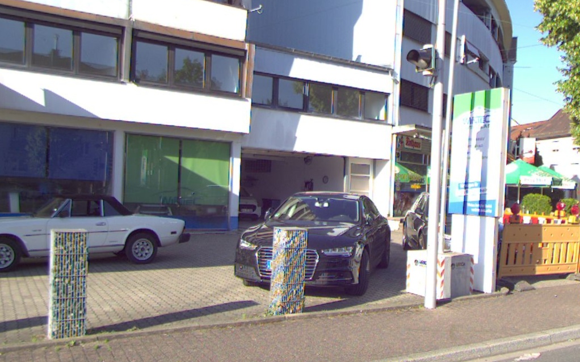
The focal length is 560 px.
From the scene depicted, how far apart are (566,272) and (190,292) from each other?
7.16 m

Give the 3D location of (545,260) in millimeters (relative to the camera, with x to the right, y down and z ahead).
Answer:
(4737, 1413, 10007)

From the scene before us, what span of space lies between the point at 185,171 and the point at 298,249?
10.9 meters

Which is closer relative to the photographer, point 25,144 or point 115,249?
point 115,249

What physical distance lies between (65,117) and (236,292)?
411 inches

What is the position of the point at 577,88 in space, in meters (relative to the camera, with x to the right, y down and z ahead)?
(8.76, -2.71, 16.52)

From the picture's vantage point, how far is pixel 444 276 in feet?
25.7

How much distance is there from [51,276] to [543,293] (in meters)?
6.88

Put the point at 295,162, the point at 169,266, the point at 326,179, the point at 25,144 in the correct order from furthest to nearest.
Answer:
the point at 295,162, the point at 326,179, the point at 25,144, the point at 169,266

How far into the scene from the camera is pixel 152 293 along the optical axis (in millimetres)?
7500

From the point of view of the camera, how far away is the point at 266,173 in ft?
87.3

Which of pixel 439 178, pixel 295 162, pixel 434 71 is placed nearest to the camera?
pixel 434 71

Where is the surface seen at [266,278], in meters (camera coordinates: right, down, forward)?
(-0.27, 1.11, 6.59)

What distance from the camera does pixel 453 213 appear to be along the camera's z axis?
29.5ft

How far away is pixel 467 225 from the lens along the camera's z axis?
8746 millimetres

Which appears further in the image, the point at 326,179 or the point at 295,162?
the point at 295,162

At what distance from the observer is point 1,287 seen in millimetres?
7847

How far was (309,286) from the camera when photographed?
8.16 metres

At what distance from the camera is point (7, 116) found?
1547 cm

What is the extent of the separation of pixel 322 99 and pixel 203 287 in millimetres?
17033

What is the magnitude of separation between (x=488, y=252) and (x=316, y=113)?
35.2ft

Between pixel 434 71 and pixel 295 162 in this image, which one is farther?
pixel 295 162

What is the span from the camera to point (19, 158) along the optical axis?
1568 centimetres
